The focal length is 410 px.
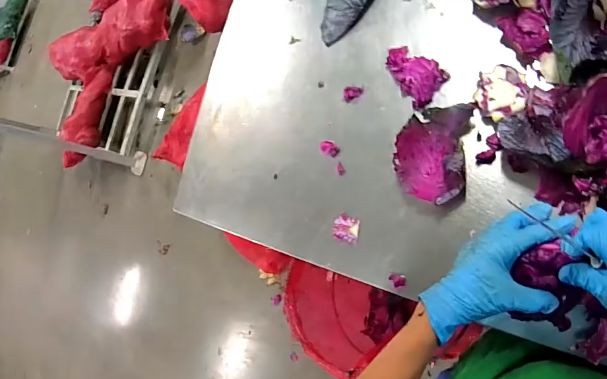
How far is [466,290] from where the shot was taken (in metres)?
0.35

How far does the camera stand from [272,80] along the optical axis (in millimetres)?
706

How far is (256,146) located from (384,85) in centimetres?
24.7

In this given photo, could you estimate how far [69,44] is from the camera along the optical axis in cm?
243.3

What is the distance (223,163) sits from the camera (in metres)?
0.74

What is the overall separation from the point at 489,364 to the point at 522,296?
0.20m

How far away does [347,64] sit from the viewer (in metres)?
0.63

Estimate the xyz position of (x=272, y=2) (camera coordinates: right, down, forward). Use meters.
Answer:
(-0.054, -0.375, 0.749)

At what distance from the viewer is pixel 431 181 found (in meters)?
0.52

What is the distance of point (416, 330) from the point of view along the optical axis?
37.2 cm

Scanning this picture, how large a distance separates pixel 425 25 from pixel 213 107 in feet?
1.41

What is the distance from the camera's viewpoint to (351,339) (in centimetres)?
94.3

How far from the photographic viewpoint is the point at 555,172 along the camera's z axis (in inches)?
16.89

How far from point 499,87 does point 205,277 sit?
5.151 feet

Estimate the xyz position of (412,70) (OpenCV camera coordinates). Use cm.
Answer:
(15.7, -16.9, 54.7)

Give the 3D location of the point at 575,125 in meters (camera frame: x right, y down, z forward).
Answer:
(0.309, -0.077, 0.380)

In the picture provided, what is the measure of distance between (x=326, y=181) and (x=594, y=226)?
39.6cm
